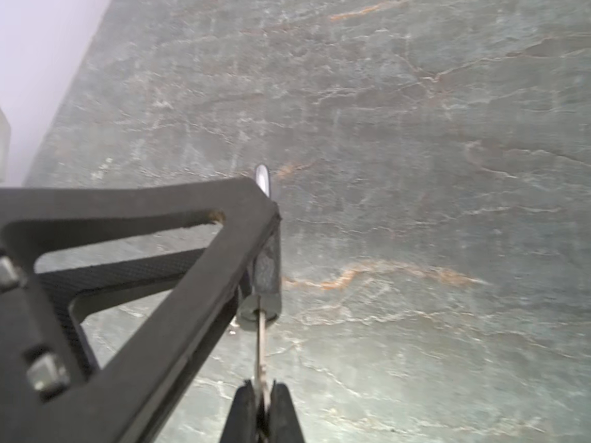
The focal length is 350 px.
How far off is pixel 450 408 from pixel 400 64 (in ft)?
0.885

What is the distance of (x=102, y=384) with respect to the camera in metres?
0.059

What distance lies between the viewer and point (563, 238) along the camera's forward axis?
0.860ft

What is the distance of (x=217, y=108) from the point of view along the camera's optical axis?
1.298 feet

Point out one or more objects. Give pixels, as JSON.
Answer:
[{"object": "thin silver key", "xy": [260, 349]}]

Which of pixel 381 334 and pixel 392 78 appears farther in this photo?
pixel 392 78

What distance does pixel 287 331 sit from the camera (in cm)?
30.4

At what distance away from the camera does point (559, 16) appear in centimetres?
30.1

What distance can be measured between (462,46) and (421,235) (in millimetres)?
165

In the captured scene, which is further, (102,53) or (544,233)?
(102,53)

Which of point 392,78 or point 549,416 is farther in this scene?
point 392,78

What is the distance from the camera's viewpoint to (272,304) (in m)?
0.099

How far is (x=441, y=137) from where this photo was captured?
1.001ft

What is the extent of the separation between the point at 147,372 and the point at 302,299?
248mm

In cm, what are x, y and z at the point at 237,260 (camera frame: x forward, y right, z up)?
(8.7, -1.5, -0.9)

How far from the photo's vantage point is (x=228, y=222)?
92 mm

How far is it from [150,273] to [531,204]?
271 millimetres

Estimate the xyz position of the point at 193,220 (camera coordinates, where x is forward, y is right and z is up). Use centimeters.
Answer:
(9.2, -2.8, 0.0)
